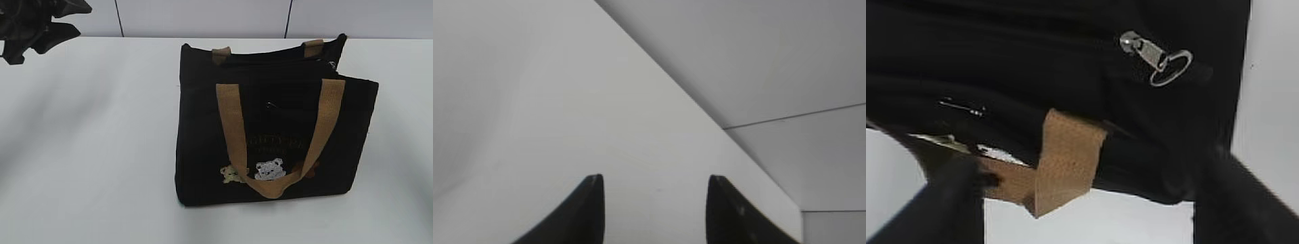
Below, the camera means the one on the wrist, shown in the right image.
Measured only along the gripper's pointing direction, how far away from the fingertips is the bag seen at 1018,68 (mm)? 136 mm
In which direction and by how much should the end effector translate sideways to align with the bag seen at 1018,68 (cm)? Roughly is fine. 3 cm to the left
